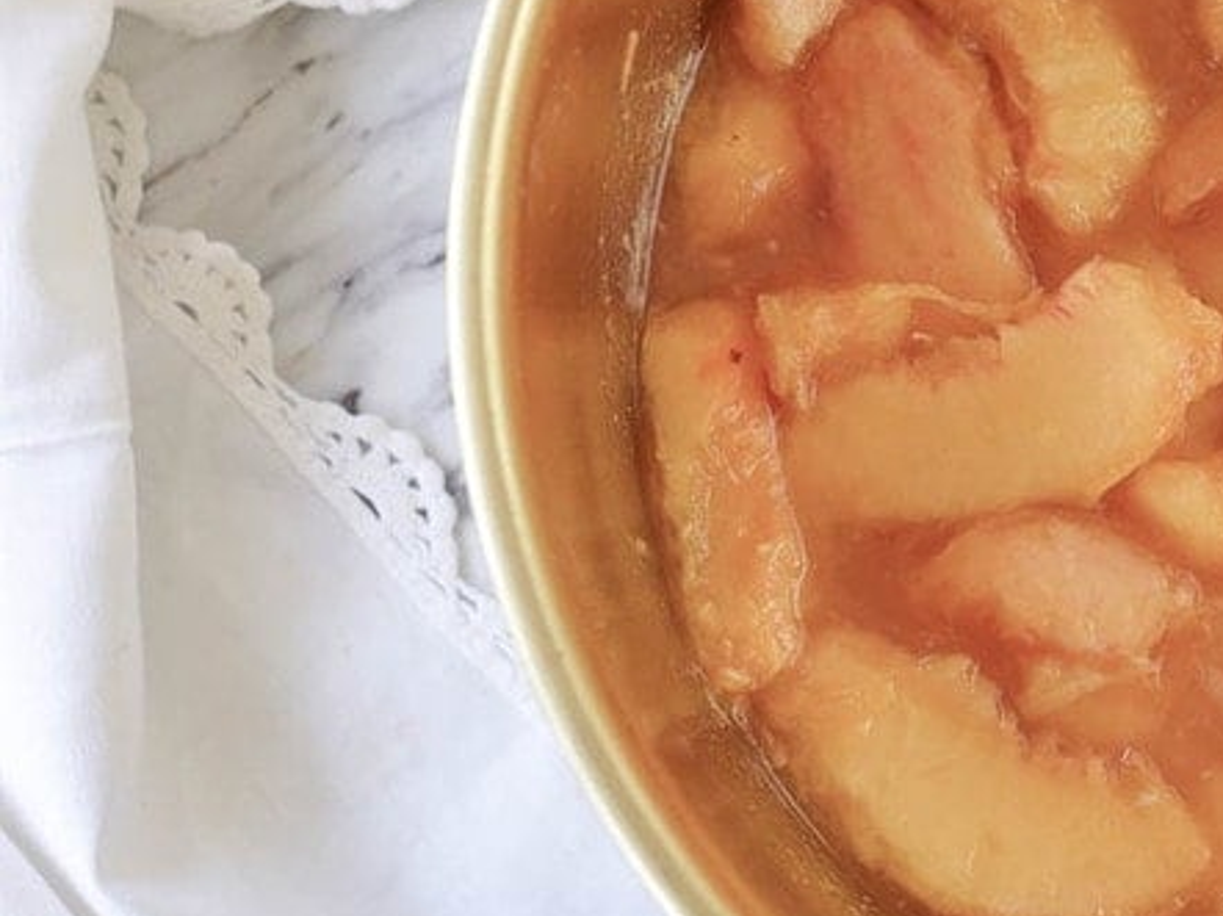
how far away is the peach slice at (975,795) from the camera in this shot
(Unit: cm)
59.7 centimetres
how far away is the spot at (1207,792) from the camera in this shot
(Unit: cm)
60.8 centimetres
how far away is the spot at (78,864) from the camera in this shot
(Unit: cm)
63.3 centimetres
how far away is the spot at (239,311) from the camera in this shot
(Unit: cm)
65.9 centimetres
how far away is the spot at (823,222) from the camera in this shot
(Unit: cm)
62.6 centimetres
